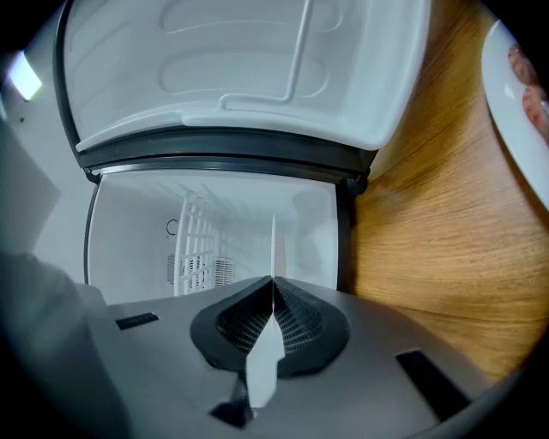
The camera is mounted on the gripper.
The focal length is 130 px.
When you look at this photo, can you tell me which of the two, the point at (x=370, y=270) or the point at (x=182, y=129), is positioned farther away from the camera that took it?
The point at (x=370, y=270)

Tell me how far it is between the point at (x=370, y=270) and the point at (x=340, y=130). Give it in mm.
175 millimetres

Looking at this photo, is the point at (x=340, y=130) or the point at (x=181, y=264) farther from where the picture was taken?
The point at (x=181, y=264)

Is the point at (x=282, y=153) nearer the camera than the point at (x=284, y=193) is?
Yes

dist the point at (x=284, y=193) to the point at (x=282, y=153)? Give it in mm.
79 millimetres

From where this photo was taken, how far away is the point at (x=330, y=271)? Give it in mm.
152 millimetres

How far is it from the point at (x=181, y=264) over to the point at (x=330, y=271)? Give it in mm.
217 millimetres

